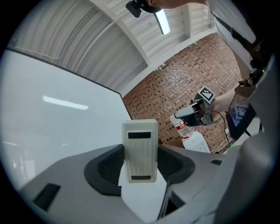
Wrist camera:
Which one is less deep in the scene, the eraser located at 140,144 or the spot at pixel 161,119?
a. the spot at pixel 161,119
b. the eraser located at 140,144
b. the eraser located at 140,144
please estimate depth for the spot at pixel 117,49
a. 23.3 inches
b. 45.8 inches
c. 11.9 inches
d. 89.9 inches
b. 45.8 inches
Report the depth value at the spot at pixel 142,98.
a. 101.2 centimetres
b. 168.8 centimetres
b. 168.8 centimetres
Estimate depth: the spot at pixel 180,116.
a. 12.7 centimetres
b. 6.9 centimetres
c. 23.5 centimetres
c. 23.5 centimetres
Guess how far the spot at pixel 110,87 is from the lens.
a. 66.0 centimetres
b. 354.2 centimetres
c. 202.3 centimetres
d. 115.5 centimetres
c. 202.3 centimetres
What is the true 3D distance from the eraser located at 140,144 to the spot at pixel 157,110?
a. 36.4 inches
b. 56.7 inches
b. 56.7 inches
